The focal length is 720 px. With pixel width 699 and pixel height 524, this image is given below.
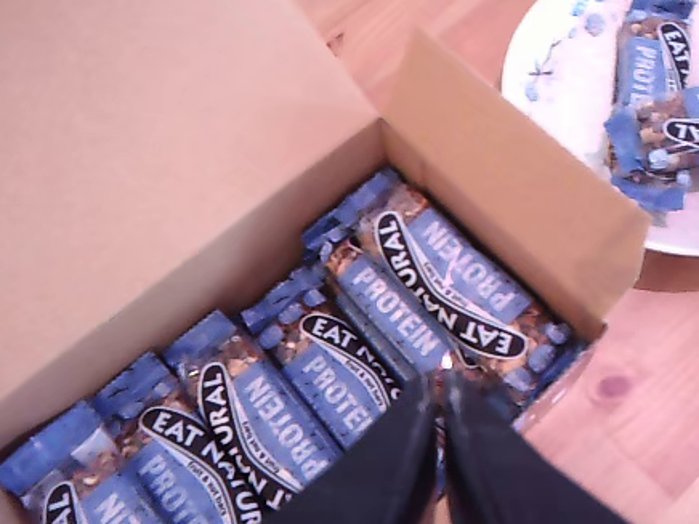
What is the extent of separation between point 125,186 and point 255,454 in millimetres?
131

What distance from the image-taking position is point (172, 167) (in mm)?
320

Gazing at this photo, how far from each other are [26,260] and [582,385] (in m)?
0.262

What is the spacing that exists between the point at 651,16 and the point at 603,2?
0.030m

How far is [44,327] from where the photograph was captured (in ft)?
1.020

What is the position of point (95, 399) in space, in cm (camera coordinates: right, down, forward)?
(-11.8, 6.4, 35.5)

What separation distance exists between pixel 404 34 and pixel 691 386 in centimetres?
27.2

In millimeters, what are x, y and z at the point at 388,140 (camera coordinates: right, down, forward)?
(19, -59, 346)

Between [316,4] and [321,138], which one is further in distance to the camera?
[316,4]

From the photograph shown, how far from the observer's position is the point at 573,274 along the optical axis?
288 millimetres

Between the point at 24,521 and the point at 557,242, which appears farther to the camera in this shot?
the point at 24,521

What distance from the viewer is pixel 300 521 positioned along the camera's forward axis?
0.272 ft

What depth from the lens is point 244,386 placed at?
1.145ft

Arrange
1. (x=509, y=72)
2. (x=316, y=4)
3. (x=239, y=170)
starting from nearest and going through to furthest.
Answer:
(x=239, y=170), (x=509, y=72), (x=316, y=4)

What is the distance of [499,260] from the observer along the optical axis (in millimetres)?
334

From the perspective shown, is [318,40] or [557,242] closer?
[557,242]

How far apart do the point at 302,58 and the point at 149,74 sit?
0.216ft

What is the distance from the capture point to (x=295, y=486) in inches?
12.92

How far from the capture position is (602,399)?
0.358 metres

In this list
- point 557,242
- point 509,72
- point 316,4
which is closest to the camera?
point 557,242

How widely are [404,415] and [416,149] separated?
230 mm

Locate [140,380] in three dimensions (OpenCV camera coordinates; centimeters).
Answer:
(-9.9, 5.6, 35.8)

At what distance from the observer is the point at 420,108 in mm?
315
